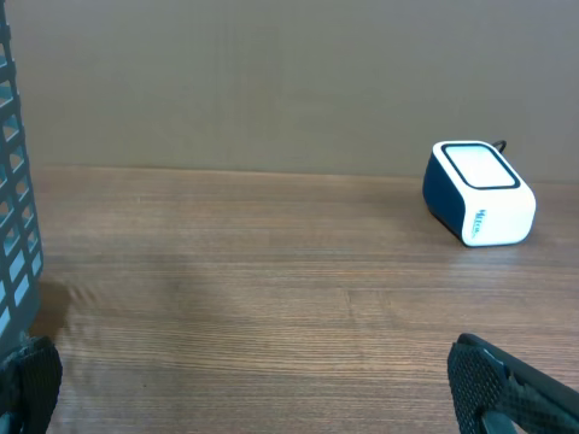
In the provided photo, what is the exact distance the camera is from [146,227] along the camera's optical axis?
463mm

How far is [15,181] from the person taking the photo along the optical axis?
0.260m

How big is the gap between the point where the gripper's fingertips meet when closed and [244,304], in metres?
0.271

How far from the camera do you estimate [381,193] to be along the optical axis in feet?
1.921

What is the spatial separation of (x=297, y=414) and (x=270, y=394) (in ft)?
0.076

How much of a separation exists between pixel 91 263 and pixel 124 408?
0.184m

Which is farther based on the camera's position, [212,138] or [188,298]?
[212,138]

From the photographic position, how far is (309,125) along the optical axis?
60.0 centimetres

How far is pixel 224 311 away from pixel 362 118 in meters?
0.379

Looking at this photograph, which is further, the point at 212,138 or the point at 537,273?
the point at 212,138

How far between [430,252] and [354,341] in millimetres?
177

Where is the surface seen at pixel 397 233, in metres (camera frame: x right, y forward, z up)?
(0.131, 0.492, -0.020)

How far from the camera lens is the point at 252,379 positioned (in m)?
0.290

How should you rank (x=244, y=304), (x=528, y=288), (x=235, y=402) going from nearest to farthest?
(x=235, y=402) → (x=244, y=304) → (x=528, y=288)

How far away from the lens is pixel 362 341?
333 mm

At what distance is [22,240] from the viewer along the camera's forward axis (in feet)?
0.898

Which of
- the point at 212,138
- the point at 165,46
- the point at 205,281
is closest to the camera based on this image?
the point at 205,281

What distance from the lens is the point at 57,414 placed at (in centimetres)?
25.0

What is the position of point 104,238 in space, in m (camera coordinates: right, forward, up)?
(-0.214, 0.436, -0.024)

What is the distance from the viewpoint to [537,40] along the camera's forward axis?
0.554 metres

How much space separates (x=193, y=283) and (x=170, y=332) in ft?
0.214

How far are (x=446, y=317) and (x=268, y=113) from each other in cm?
37.4

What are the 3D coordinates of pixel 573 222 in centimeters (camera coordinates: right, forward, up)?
(37.5, 54.8, -0.7)

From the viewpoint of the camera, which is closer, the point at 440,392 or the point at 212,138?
the point at 440,392

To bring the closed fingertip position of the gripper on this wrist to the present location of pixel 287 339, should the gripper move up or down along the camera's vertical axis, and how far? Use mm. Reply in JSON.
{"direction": "down", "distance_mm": 68}

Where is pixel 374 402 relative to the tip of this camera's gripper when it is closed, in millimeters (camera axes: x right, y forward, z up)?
(69, 189, -98)

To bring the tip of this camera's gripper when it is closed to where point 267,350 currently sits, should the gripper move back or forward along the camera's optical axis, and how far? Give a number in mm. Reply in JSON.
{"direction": "forward", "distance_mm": 221}
